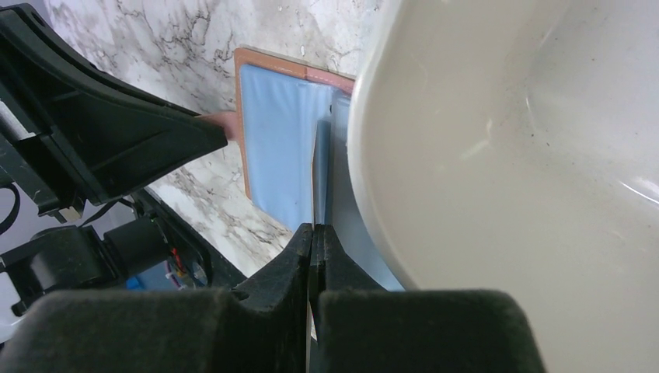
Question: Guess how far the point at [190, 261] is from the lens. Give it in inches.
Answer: 15.7 in

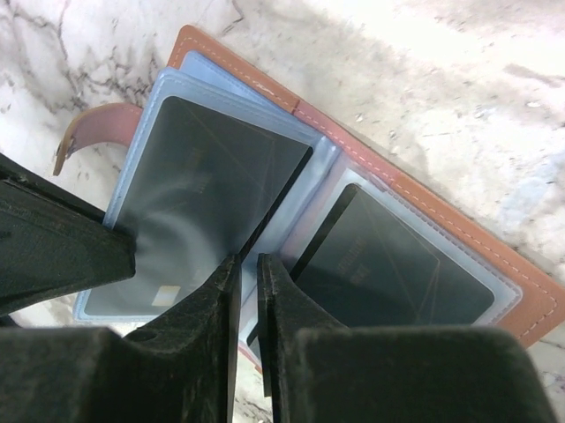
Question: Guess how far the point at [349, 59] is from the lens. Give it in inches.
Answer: 4.9 in

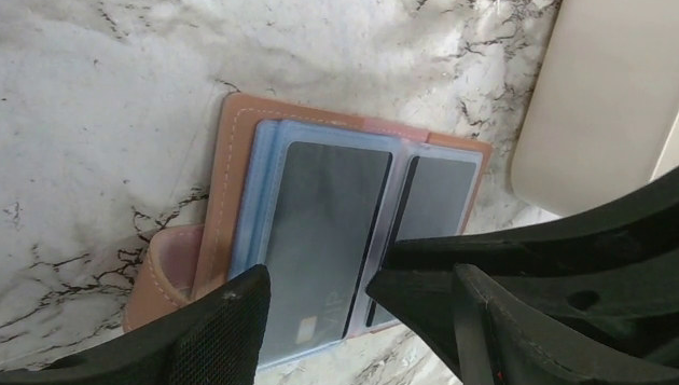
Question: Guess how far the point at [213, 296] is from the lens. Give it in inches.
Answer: 4.5 in

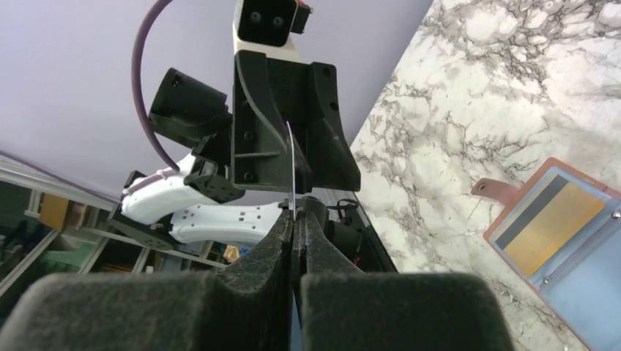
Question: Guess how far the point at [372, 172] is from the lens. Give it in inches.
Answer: 24.0 in

